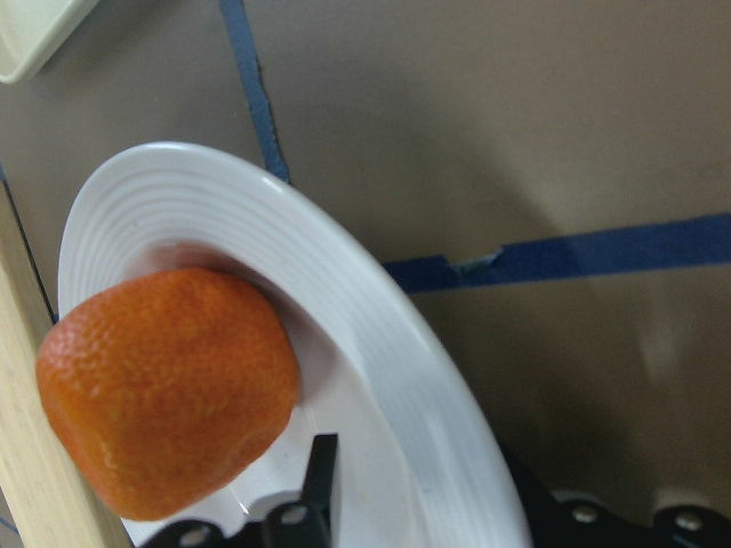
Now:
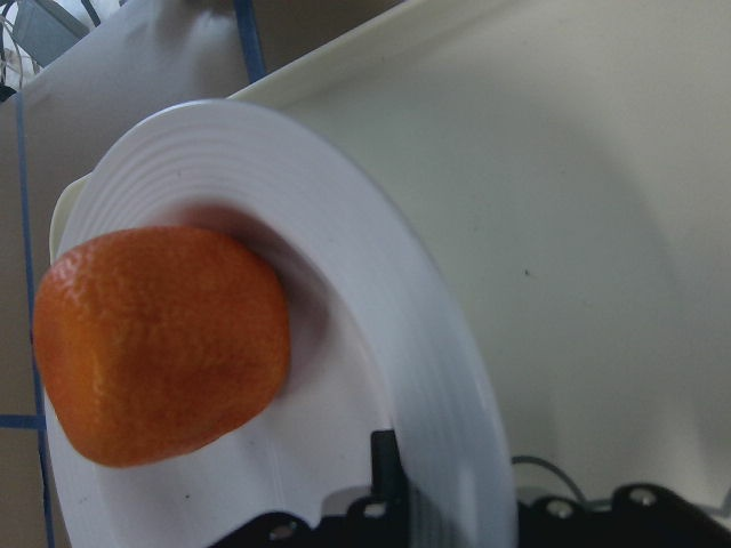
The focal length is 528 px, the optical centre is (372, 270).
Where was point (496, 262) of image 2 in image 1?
out of view
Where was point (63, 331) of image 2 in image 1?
moved
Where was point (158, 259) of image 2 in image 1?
moved
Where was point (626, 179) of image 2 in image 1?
out of view
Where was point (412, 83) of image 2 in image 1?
out of view
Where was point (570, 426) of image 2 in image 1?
out of view
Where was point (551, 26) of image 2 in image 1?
out of view
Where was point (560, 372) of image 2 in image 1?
out of view
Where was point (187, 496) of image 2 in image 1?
out of view
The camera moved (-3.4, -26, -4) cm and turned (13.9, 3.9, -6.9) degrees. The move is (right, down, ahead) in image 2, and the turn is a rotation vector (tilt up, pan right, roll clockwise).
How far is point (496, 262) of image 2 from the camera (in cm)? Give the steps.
Match in image 1: out of view, so can't triangulate
Depth by eye: about 16.9 cm
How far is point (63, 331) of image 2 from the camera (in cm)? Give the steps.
Match in image 1: it moved, so can't triangulate
Depth by eye: about 13.6 cm
